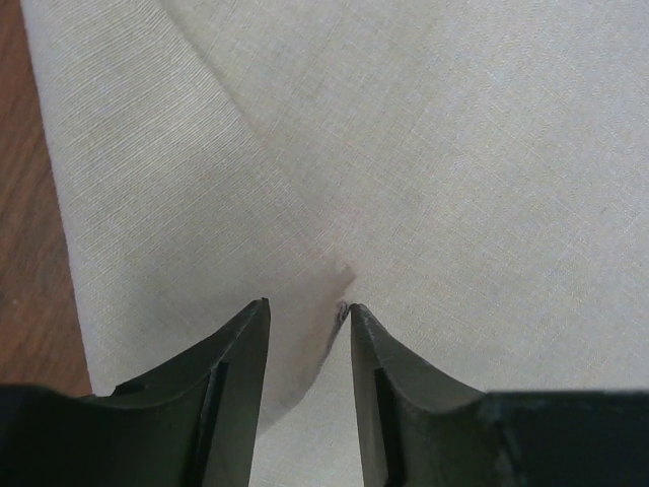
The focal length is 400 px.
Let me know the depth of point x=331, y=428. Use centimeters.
The depth is 19.8 cm.
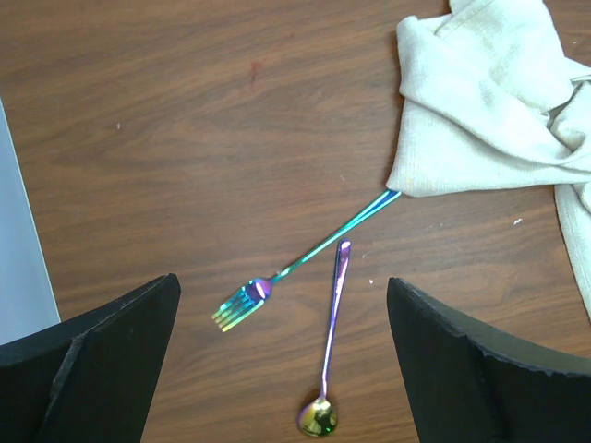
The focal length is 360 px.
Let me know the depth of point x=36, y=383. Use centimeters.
The depth is 6.7 cm.
